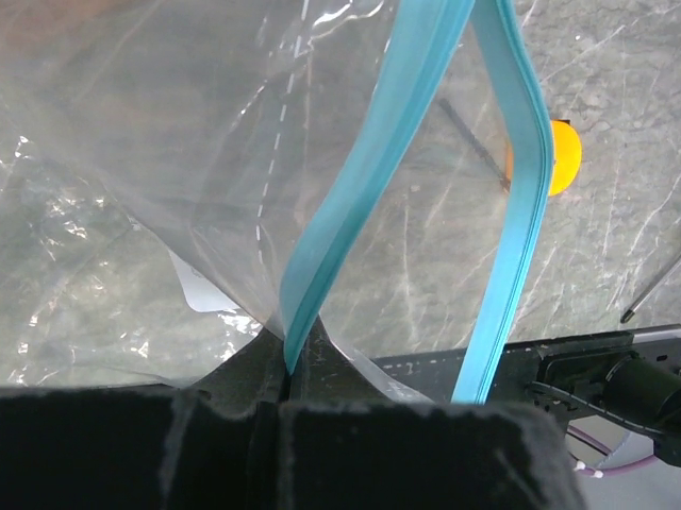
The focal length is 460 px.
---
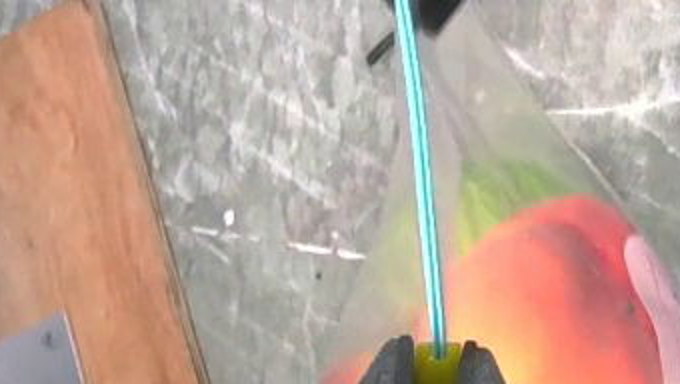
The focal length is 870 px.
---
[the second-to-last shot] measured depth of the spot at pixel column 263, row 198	0.294 metres
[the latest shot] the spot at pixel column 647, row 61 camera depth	0.382 metres
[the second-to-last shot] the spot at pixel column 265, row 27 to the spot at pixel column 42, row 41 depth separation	0.046 metres
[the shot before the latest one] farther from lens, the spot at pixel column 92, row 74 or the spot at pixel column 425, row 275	the spot at pixel column 425, row 275
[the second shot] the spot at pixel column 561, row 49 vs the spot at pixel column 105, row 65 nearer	the spot at pixel column 561, row 49
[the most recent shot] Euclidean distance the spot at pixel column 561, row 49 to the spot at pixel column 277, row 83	0.149 metres
